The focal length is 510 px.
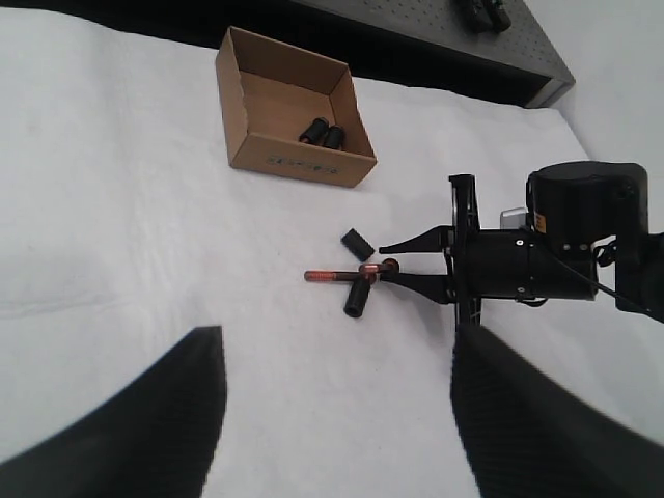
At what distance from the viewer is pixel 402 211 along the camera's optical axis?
62.8cm

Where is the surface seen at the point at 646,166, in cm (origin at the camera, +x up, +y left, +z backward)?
(10.1, -52.4, -86.4)

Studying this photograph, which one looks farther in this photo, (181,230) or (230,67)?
(230,67)

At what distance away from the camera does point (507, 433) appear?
0.09 metres

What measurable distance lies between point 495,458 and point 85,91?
1.661 ft

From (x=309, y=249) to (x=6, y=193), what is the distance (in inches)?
10.44

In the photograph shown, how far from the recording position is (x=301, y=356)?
45.6cm

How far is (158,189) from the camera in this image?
1.556 feet

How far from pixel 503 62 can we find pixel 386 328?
1.836 feet

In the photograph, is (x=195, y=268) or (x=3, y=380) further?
(x=195, y=268)

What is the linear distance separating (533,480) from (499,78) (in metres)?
0.91

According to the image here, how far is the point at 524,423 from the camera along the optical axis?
0.08m

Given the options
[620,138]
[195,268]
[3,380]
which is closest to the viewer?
[3,380]

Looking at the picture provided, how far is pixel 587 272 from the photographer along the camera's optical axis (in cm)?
40.3

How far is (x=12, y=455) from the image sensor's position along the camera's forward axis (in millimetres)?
323

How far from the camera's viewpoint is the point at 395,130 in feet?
2.33

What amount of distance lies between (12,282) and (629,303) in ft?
1.50

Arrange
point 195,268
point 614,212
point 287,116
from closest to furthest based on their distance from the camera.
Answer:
point 614,212, point 195,268, point 287,116

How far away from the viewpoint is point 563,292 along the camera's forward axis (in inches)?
16.40

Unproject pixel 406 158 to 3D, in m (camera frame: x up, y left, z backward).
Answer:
(0.093, -0.099, -0.689)

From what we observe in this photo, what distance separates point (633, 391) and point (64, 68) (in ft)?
2.47

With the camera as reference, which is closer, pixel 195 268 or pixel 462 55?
pixel 195 268

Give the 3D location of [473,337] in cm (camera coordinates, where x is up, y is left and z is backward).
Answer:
(-2.3, -2.9, -10.7)
